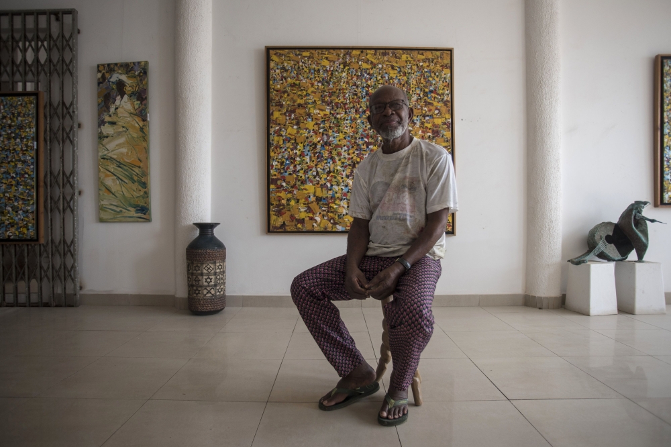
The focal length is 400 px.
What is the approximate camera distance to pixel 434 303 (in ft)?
13.0

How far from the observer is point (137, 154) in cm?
396

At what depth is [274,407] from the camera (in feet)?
6.03

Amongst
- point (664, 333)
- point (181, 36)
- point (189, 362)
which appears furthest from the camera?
point (181, 36)

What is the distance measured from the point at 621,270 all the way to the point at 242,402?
11.9 ft

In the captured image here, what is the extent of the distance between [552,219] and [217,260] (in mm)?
3180

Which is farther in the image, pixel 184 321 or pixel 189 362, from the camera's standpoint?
pixel 184 321

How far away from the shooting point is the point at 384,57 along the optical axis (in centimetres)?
388

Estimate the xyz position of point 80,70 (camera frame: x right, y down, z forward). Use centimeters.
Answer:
(-255, -153, 400)

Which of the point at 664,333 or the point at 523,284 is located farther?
the point at 523,284

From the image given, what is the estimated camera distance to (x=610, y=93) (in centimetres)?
396

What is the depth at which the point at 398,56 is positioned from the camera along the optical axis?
3.88m

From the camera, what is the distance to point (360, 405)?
1860 mm

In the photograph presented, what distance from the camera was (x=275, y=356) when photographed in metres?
2.54

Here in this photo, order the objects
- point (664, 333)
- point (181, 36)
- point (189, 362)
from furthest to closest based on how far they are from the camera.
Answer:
point (181, 36), point (664, 333), point (189, 362)

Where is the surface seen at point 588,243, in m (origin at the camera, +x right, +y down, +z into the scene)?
(2.42, 0.19, 3.83)

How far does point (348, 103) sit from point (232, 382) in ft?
9.04

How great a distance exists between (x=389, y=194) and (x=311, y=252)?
2.07 metres

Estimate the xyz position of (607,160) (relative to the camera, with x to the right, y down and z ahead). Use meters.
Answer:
(2.70, -0.62, 3.96)

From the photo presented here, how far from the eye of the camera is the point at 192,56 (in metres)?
3.83

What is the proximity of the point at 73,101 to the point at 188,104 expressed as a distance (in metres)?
1.17

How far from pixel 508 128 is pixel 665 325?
2110 millimetres
